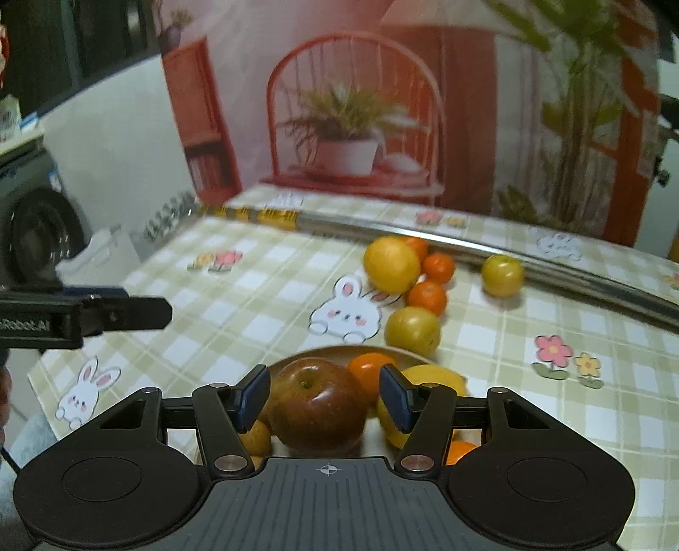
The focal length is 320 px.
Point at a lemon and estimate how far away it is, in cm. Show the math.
Location: (392, 268)
Opposite edges: (370, 244), (412, 286)
Size in the image = √((412 - 370)² + (286 - 244)²) = 59 px
Actual size ≈ 5.9 cm
Depth = focal length · actual size / size in the image = 320 · 5.9 / 59 = 32.0 cm
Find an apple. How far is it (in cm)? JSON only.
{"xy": [317, 406], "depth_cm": 13.1}
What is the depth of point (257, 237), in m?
0.47
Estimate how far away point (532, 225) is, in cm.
58.3
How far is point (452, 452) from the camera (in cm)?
14.8
